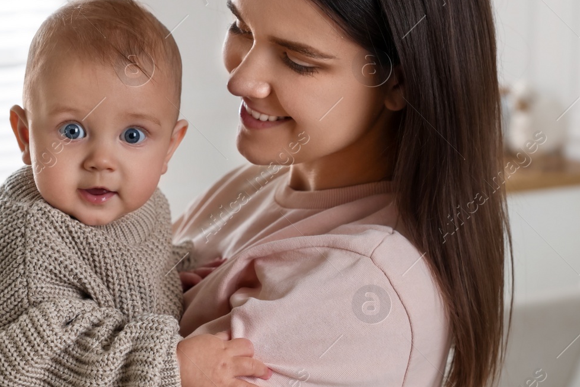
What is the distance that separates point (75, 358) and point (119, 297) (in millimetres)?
113

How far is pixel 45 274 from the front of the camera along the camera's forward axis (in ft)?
3.20

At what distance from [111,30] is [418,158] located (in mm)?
406

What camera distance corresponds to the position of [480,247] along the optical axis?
1105mm

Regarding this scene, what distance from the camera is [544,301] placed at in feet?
7.77

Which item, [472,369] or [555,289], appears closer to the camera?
[472,369]

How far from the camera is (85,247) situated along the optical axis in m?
1.01

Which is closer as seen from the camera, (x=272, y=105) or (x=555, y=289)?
(x=272, y=105)

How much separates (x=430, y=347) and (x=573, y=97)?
2.20 meters

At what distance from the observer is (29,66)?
1038mm

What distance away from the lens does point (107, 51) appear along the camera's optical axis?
980 millimetres

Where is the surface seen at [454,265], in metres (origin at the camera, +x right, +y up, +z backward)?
(0.20, -0.09, -1.07)

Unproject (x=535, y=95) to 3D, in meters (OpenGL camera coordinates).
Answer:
(0.84, 0.34, -3.00)

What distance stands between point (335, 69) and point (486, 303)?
36cm

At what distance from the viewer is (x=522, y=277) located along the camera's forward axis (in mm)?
2761

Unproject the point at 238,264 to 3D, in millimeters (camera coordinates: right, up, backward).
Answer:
(-63, -87, -1063)

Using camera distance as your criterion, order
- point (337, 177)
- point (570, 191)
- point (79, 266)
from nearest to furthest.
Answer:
point (79, 266), point (337, 177), point (570, 191)

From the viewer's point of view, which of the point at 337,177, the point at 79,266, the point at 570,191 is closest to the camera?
the point at 79,266

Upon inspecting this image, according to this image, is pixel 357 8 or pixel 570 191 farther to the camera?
pixel 570 191

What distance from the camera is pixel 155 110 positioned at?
1.01 meters

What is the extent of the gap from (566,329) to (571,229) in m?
0.54

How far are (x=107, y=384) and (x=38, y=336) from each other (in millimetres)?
92

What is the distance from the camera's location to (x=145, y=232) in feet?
3.60
